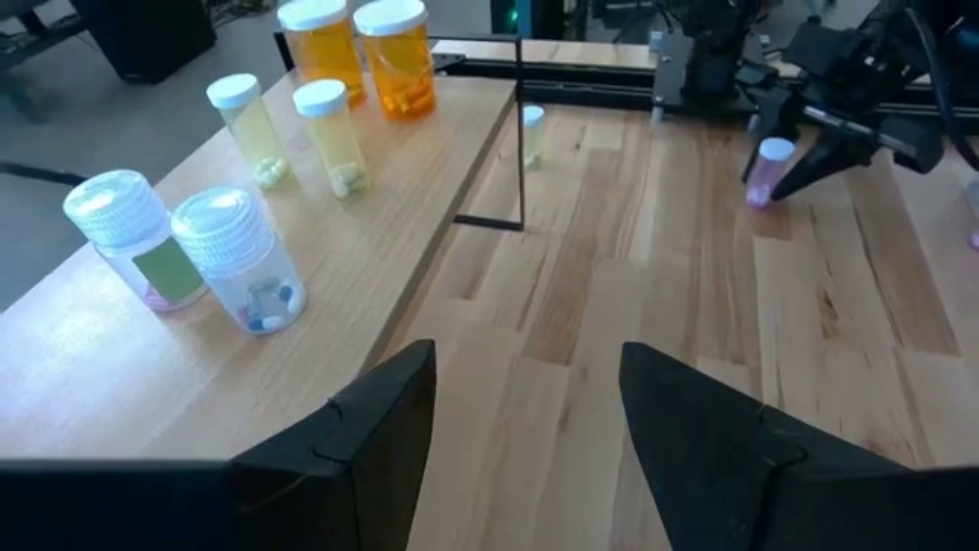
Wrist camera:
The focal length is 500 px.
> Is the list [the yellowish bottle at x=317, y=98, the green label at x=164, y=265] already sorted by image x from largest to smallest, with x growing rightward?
yes
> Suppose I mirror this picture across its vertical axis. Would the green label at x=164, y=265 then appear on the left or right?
right
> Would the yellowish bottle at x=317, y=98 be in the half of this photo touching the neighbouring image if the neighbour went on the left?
yes
